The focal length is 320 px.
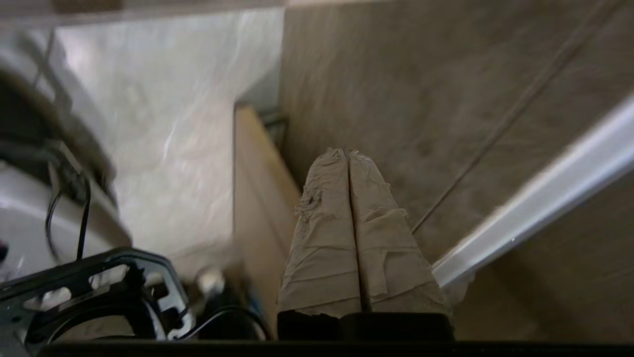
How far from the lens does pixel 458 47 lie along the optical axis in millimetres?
355

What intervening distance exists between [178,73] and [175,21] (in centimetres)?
11.5

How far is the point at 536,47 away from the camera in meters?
0.286

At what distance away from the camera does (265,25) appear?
70.6 cm

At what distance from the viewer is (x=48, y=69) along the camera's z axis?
0.568 metres

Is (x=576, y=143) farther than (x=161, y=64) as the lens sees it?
No

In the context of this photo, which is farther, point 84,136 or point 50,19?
point 84,136

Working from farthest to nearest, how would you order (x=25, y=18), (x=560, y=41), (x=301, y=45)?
(x=301, y=45) → (x=25, y=18) → (x=560, y=41)

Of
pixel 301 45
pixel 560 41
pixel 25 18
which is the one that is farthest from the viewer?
pixel 301 45

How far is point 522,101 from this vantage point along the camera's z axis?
1.024ft

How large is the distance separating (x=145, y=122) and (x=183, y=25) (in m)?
0.253

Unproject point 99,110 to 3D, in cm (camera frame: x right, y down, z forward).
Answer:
(-45.9, -14.5, 67.2)

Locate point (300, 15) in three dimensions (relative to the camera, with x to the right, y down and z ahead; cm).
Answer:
(-3.3, -34.0, 66.0)

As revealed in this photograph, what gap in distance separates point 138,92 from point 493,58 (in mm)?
672

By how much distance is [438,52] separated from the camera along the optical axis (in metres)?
0.383

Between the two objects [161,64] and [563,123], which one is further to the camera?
[161,64]

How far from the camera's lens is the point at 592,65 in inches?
9.98

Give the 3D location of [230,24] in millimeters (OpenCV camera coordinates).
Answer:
(-181, -324, 665)

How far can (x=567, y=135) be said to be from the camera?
288 mm

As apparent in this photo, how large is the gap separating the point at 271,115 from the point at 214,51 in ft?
0.830

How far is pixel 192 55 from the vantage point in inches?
26.76

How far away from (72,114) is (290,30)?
489 mm

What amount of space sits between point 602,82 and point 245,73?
691 millimetres
